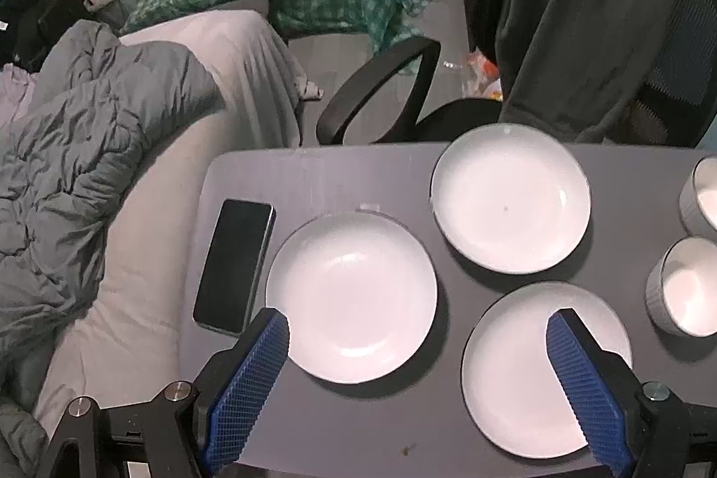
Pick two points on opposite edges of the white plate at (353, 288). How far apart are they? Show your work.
True size ≈ 16.8 cm
Edges: (320, 217), (387, 373)
Apparent size = √((387 − 320)² + (373 − 217)²) = 170 px
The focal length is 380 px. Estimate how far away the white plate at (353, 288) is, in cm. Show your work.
Depth = focal length × true size / apparent size = 380 × 16.8 / 170 = 37.6 cm
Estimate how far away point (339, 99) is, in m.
0.540
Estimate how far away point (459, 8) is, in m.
1.503
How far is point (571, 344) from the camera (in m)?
0.094
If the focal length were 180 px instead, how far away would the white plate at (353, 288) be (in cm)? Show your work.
Depth = focal length × true size / apparent size = 180 × 16.8 / 170 = 17.8 cm
